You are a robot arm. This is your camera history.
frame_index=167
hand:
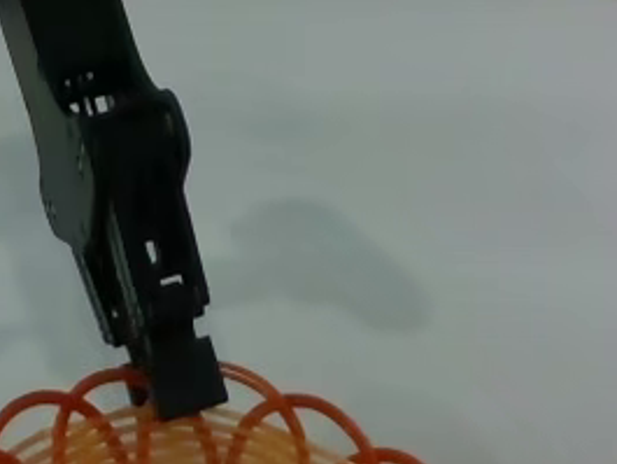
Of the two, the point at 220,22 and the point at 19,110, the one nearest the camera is the point at 19,110.
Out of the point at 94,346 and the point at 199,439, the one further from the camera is the point at 94,346.
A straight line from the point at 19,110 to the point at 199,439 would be 302 millimetres long.
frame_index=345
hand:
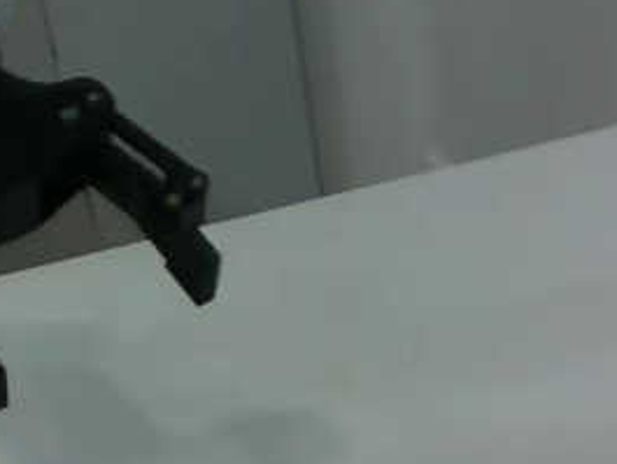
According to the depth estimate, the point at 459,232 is 753 millimetres from the camera.
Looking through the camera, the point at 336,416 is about 591 millimetres away.
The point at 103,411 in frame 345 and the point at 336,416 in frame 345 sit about 105 millimetres from each other.
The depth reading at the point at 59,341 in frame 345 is 683 millimetres.
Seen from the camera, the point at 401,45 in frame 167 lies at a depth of 755 millimetres.
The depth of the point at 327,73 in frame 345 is 1592 millimetres.
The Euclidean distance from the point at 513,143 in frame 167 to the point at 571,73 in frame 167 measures 102 millimetres.
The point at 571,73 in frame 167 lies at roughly 754 millimetres from the camera.
